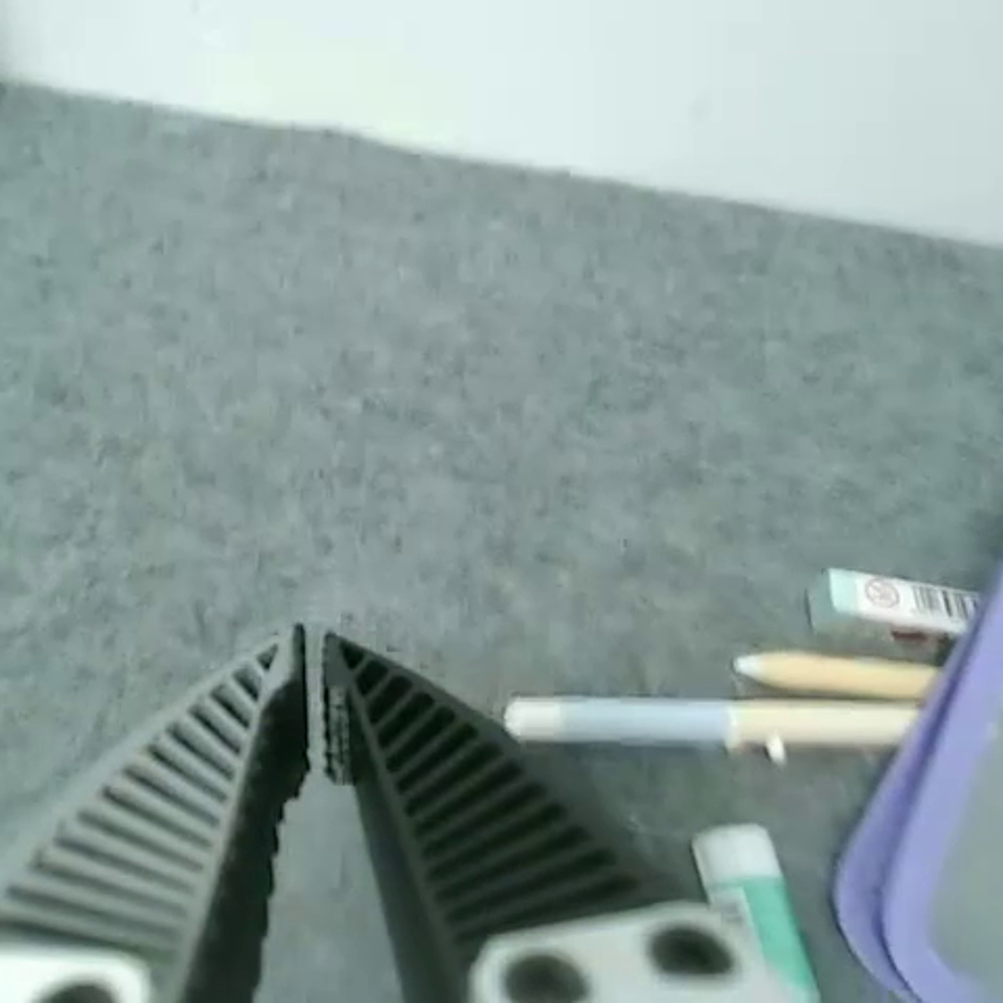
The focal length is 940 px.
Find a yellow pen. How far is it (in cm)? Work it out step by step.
Pixel: (834, 671)
Endpoints: (733, 669), (932, 681)
Size in the image = √((932 - 733)² + (681 - 669)²) = 199 px
Physical size ≈ 5.8 cm
Depth = focal length · physical size / size in the image = 940 · 5.8 / 199 = 27.4 cm
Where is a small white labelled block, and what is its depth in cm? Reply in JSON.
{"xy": [895, 604], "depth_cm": 28.9}
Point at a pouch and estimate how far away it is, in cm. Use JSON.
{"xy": [891, 897], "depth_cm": 24.2}
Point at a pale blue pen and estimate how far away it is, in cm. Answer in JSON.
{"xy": [659, 724], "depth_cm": 26.4}
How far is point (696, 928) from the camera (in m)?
0.08
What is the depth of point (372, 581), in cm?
29.5
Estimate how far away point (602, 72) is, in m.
0.41
